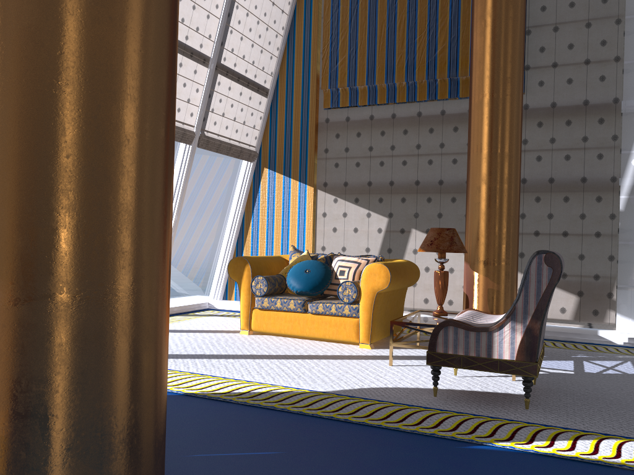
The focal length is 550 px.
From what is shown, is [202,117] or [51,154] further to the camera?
[202,117]

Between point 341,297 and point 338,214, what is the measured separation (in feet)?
8.39

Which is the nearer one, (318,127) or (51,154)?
(51,154)

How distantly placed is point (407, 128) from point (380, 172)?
0.67 m

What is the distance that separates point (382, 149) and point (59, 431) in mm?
6630

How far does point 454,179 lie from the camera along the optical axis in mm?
7004

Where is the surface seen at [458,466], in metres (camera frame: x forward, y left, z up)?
(2.48, -0.59, -1.01)

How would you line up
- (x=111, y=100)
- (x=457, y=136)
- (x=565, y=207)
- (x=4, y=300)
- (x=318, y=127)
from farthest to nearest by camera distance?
(x=318, y=127)
(x=457, y=136)
(x=565, y=207)
(x=111, y=100)
(x=4, y=300)

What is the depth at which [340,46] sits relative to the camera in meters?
7.49

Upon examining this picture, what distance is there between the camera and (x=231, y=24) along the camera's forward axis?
6.82 meters

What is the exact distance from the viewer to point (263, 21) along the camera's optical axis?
7.39 meters

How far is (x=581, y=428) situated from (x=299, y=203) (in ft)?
17.7

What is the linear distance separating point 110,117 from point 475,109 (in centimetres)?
455

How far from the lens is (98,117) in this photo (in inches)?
44.5

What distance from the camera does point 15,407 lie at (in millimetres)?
1075

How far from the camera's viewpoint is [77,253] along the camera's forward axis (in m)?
1.11

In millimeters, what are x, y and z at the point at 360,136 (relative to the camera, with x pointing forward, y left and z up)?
(7522, -435, 1467)

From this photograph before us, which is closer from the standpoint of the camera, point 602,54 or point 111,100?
point 111,100

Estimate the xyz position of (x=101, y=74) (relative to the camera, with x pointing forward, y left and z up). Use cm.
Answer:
(113, 47, 35)

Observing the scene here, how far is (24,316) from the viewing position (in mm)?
1077

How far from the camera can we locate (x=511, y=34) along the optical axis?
506 centimetres

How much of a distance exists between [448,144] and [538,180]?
47.1 inches

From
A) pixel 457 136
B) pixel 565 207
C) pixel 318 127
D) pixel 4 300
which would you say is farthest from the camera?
pixel 318 127
